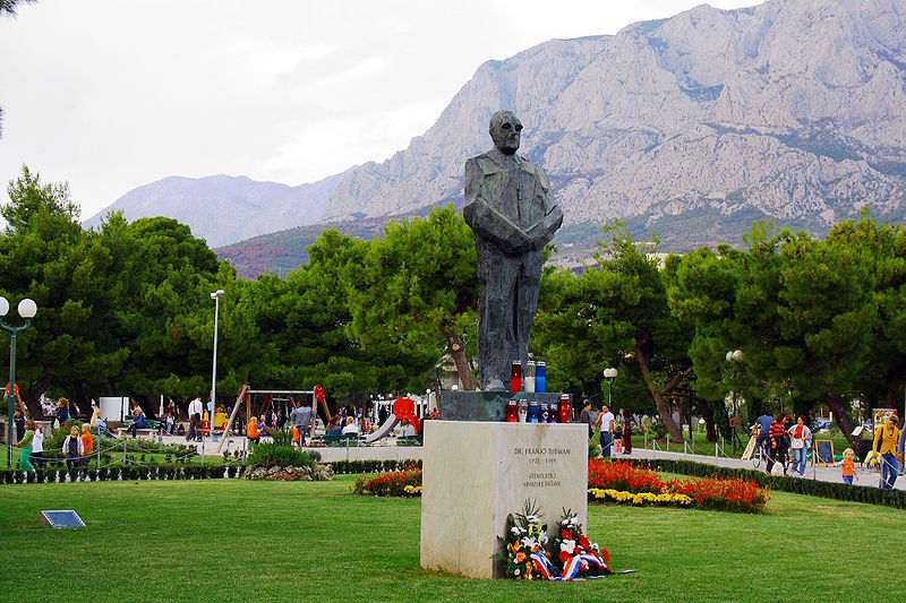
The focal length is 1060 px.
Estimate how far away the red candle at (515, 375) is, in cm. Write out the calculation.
Edge pixels: (516, 361), (516, 392)
Real span: about 29.3 cm
Span in the image = 392 - 361 = 31 px
Depth = focal length * real span / span in the image = 1060 * 29.3 / 31 = 1001.9 cm
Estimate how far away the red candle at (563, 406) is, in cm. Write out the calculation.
Edge pixels: (564, 393), (564, 423)
Real span: about 26.8 cm
Span in the image = 423 - 393 = 30 px
Depth = focal length * real span / span in the image = 1060 * 26.8 / 30 = 946.9 cm
